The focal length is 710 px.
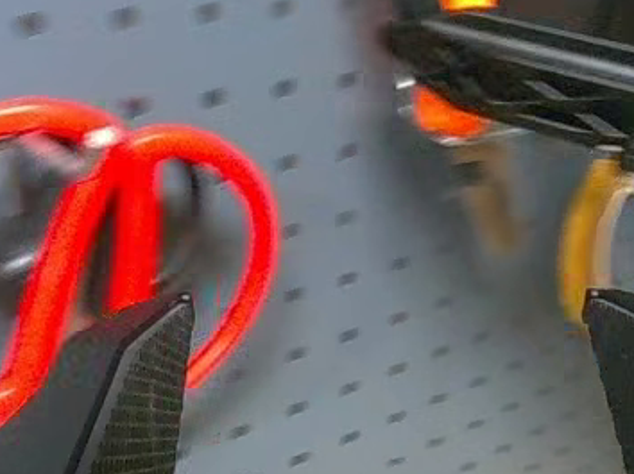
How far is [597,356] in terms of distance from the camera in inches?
4.15

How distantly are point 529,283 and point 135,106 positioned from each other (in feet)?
0.63

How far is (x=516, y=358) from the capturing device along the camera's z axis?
1.064 feet

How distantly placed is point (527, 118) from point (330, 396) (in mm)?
134

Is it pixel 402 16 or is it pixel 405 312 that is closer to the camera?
pixel 402 16

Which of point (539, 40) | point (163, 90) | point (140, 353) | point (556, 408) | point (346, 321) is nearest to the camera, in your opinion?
point (140, 353)

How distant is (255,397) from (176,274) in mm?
61

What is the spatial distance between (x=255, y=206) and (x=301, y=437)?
115mm

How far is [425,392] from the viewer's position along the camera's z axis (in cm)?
29.7

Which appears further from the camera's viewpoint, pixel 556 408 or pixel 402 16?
pixel 556 408

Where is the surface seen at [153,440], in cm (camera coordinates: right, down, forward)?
(-2.0, 2.5, 8.5)

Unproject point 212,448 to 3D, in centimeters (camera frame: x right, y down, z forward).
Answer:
(-3.6, 7.4, 24.7)

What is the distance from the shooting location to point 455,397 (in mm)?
309

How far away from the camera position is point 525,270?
0.31 metres

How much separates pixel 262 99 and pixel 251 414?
111 mm

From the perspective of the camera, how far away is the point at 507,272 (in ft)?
0.99

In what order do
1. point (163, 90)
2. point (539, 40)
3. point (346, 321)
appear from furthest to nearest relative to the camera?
point (346, 321), point (163, 90), point (539, 40)

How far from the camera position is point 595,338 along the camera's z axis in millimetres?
106

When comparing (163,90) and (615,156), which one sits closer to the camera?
(615,156)

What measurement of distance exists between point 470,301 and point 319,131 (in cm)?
10.9

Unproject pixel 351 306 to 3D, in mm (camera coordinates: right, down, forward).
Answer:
(13, 26, 261)

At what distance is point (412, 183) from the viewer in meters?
0.26

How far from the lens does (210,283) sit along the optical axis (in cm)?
22.7
